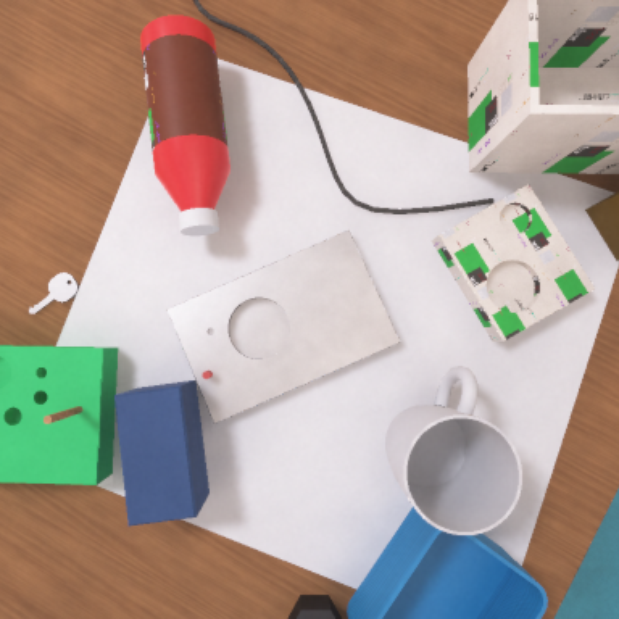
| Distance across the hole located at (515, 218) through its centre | 25 mm |
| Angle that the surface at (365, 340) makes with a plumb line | 90° |
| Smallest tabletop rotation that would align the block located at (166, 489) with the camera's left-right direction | 82° |
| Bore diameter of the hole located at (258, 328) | 50 mm |
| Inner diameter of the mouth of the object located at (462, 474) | 69 mm |
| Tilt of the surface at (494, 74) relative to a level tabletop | 90° |
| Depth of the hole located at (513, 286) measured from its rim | 7 mm |
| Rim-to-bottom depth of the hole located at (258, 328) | 8 mm |
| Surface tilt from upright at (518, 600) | 0° |
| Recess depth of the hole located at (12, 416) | 11 mm |
